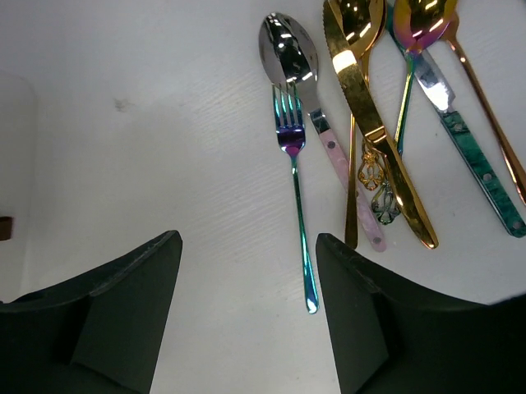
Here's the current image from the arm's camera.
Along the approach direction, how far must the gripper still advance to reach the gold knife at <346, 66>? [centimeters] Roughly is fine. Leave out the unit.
15
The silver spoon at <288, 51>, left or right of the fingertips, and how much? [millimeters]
right 26
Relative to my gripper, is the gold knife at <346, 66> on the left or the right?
right
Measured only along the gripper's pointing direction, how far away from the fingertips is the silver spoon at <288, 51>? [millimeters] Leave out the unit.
157
